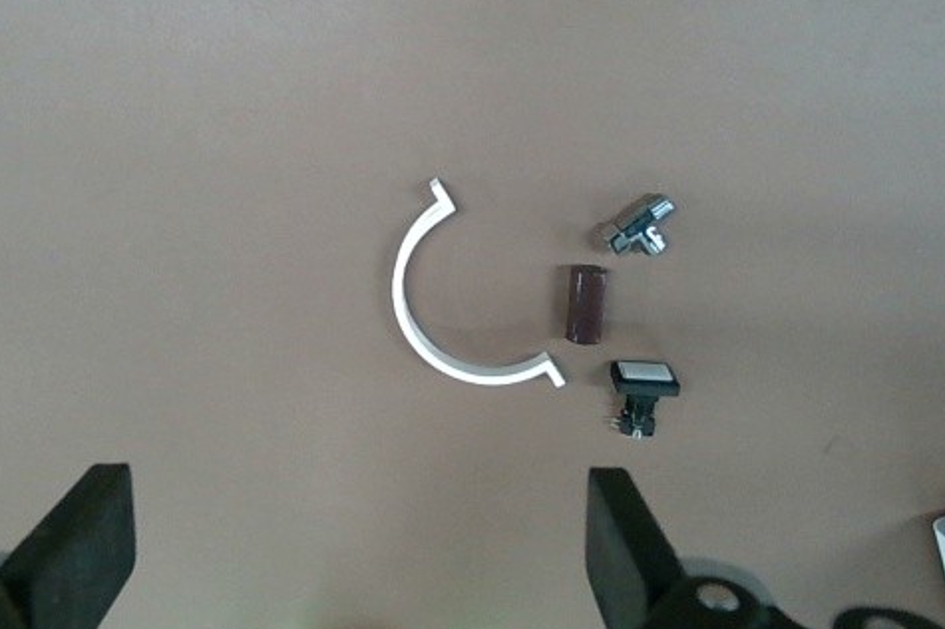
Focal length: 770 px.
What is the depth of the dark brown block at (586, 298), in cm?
63.5
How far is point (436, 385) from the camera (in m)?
0.670
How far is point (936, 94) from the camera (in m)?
0.607
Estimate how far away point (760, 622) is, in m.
0.099
